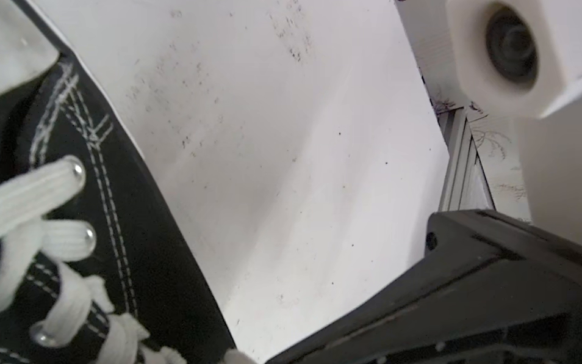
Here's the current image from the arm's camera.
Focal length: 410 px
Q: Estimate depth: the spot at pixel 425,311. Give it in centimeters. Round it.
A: Estimated at 12 cm.
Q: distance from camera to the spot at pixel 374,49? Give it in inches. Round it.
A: The camera is 14 in from the spot at pixel 374,49.
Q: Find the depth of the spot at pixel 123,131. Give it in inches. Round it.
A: Around 5 in.
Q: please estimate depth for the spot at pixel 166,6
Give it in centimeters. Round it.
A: Roughly 18 cm from the viewpoint.
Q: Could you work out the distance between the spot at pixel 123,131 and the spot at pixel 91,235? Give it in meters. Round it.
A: That's roughly 0.03 m.
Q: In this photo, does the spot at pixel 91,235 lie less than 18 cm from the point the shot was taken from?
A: Yep
